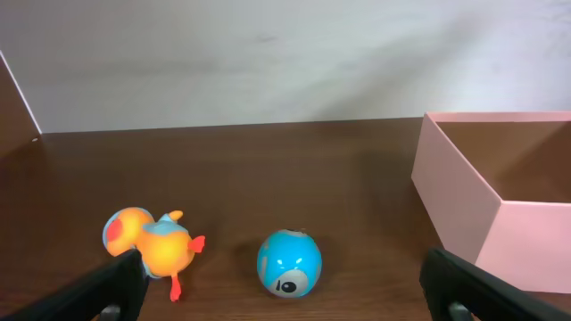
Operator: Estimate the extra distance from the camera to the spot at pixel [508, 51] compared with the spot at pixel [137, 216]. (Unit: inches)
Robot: 9.8
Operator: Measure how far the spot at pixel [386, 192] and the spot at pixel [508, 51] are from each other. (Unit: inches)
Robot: 16.2
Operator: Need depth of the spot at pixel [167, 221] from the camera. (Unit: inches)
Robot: 11.5
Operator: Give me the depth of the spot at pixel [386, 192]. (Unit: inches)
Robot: 15.8
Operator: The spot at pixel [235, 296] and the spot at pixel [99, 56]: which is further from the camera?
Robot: spot at pixel [99, 56]
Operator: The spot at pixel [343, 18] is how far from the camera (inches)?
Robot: 20.4
